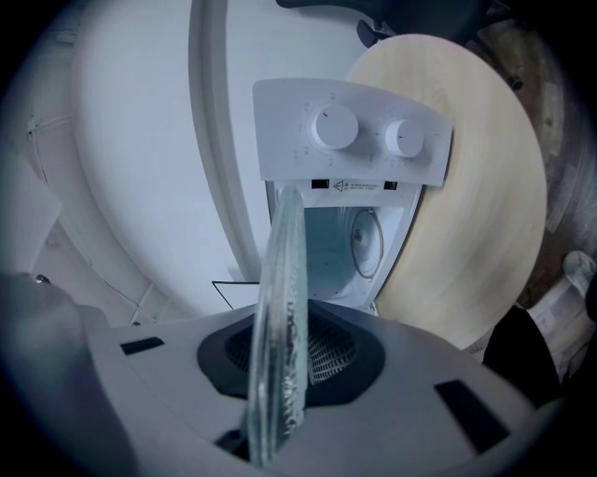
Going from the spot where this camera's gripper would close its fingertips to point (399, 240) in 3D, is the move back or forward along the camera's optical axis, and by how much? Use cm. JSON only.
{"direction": "forward", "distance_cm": 11.8}

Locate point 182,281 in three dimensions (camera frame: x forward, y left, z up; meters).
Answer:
(1.335, 1.381, -0.548)

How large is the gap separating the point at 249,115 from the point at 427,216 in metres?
0.876

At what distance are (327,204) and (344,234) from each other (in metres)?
0.316

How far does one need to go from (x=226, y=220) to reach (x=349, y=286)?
2.971 feet

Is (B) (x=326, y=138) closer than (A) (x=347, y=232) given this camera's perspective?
Yes

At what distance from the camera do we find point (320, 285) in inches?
16.51

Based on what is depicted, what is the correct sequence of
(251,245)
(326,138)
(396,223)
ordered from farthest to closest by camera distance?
(251,245)
(396,223)
(326,138)

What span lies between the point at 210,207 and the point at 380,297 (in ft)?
3.234

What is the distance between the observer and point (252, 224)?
1051 millimetres

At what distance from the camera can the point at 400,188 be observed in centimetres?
17.4

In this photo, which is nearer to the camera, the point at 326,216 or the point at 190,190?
the point at 326,216

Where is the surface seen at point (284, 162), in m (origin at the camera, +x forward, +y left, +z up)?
(0.122, 0.014, 0.068)

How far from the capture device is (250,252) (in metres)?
1.249

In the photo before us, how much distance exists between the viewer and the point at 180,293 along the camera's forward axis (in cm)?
150.6

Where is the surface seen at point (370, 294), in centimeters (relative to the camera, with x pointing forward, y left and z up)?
(31.2, -17.6, -14.7)

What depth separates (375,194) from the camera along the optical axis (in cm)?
17.8

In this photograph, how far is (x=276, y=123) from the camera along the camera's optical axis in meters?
0.101

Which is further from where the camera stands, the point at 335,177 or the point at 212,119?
the point at 212,119

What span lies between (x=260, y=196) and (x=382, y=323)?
3.127 feet

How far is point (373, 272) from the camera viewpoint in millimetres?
289

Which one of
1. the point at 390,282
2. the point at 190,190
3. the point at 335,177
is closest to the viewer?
the point at 335,177

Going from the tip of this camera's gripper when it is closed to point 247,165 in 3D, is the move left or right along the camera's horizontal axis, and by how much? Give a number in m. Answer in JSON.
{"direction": "left", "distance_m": 0.307}

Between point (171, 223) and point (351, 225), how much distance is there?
1220 mm

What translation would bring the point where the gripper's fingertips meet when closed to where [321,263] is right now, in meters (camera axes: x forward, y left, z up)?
(0.398, -0.086, -0.048)

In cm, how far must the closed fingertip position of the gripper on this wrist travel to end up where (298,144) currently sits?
13.4

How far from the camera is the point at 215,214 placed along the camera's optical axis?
84.5cm
